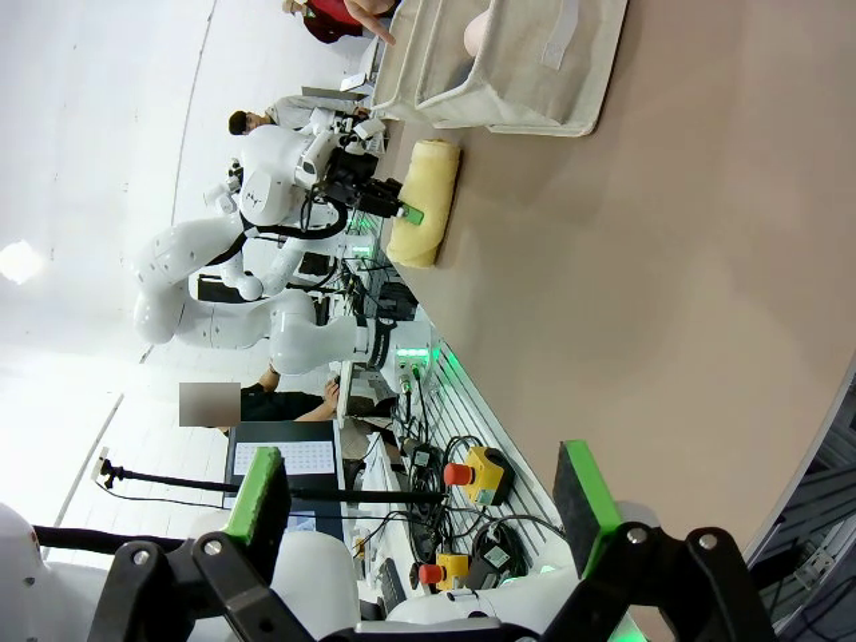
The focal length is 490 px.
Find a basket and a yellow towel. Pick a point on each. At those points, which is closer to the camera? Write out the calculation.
Basket: pixel (535, 80), depth ~ 39.1 cm
Yellow towel: pixel (425, 201), depth ~ 76.5 cm
Depths: 39.1 < 76.5
Closer to the camera: basket
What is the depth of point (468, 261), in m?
0.68
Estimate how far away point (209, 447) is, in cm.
356.0
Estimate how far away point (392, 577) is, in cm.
115.8
